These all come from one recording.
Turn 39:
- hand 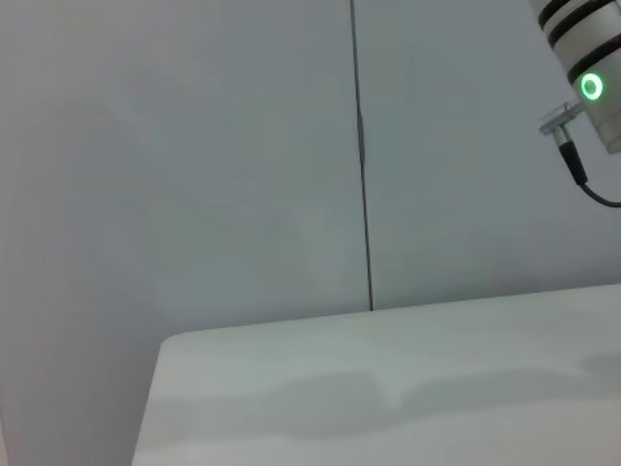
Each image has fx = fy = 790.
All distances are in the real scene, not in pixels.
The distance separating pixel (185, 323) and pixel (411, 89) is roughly 348 mm.
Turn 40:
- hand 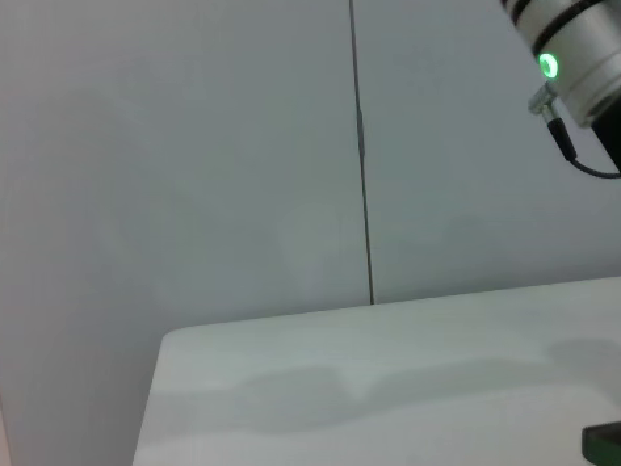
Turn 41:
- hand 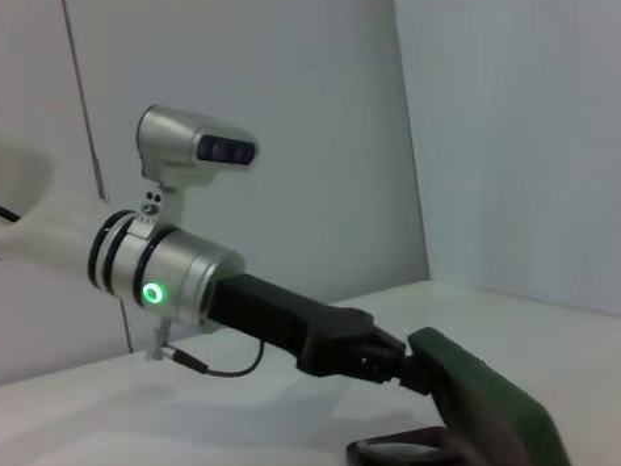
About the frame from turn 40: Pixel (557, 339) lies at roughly 727 mm from the camera.
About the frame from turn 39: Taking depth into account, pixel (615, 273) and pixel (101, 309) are 587 mm apart.
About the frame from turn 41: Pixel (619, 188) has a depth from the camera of 688 mm.
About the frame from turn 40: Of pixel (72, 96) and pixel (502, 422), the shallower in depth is pixel (502, 422).
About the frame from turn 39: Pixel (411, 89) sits 841 mm from the camera.
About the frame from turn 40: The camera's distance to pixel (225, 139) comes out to 824 mm.
